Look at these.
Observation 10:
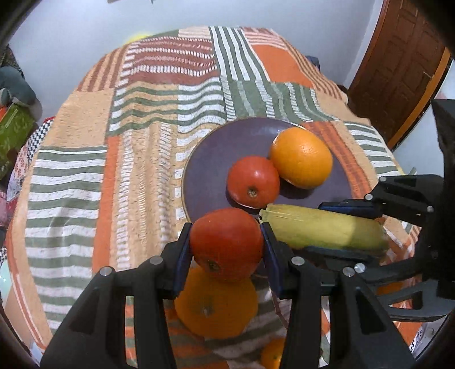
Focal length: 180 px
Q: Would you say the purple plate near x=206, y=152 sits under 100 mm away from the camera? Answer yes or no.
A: No
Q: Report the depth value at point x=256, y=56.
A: About 333 mm
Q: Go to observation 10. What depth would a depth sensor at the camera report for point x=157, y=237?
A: About 144 mm
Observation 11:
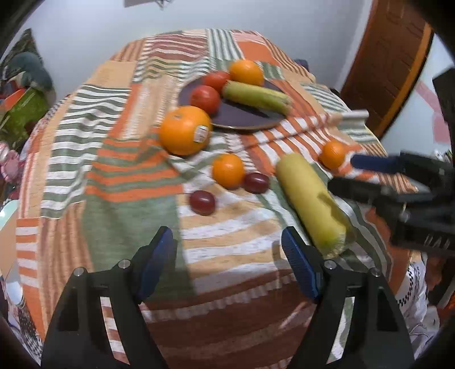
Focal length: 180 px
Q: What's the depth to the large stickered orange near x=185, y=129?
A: About 177 mm
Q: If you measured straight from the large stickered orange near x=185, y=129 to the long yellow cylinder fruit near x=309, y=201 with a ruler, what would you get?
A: About 144 mm
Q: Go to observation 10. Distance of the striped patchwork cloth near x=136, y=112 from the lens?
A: About 222 mm
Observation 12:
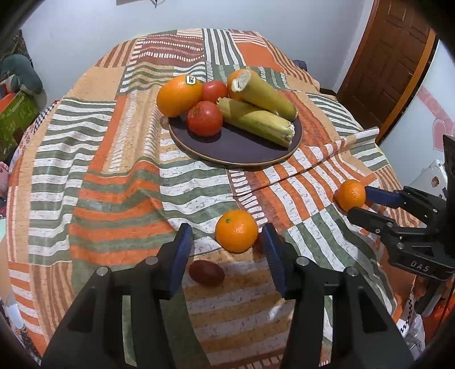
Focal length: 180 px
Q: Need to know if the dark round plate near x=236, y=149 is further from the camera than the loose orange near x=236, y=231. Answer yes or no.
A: Yes
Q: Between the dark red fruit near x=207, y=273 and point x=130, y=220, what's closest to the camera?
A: The dark red fruit near x=207, y=273
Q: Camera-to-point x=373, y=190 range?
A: About 155 mm
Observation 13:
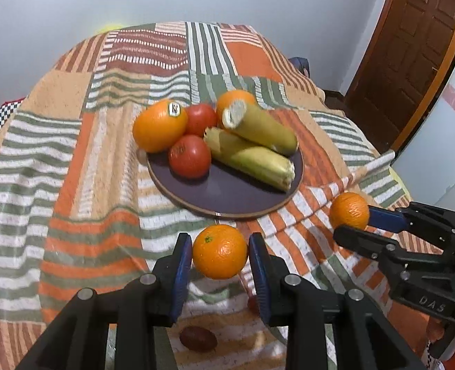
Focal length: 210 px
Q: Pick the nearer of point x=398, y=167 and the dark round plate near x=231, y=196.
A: The dark round plate near x=231, y=196
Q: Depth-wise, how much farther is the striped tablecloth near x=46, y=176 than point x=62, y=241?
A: About 38 mm
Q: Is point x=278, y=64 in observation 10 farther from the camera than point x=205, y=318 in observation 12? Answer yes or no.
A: Yes
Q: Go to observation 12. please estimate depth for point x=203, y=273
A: About 117 mm
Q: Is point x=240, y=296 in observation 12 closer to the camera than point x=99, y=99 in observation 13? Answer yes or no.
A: Yes
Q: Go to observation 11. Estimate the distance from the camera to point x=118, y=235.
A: About 125 mm
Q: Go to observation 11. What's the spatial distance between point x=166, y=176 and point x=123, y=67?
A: About 376 mm
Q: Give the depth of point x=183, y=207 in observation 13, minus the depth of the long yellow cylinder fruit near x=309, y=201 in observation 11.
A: 68 mm
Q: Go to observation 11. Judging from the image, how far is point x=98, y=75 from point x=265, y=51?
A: About 519 mm
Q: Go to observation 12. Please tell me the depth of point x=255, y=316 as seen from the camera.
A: About 105 mm
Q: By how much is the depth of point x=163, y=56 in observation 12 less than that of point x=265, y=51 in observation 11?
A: 145 mm
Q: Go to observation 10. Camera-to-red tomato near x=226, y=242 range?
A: About 88 mm
